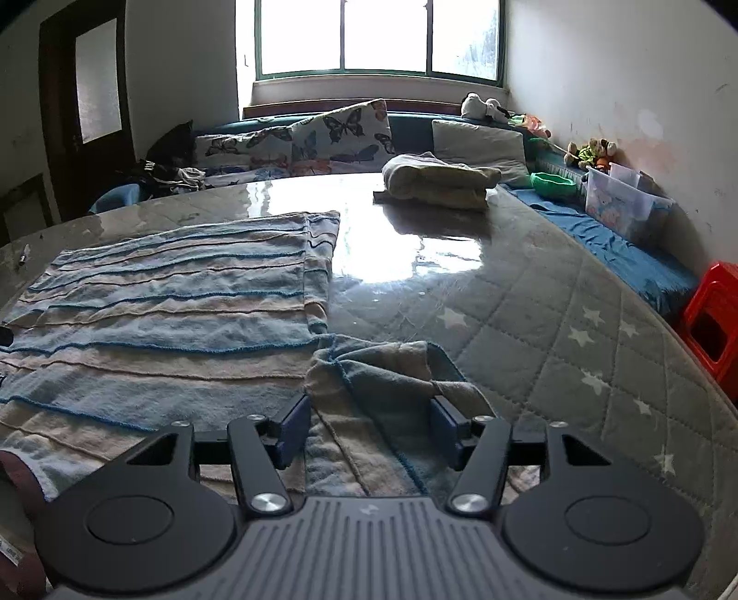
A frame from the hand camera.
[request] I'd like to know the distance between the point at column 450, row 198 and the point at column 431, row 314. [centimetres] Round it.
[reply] 25 cm
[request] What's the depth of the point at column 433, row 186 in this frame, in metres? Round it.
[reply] 0.43 m
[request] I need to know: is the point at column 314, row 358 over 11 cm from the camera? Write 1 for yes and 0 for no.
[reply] 1
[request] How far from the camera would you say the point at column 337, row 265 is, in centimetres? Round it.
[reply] 30 cm
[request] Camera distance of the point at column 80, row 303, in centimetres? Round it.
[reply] 25 cm
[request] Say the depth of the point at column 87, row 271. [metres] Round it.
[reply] 0.31 m
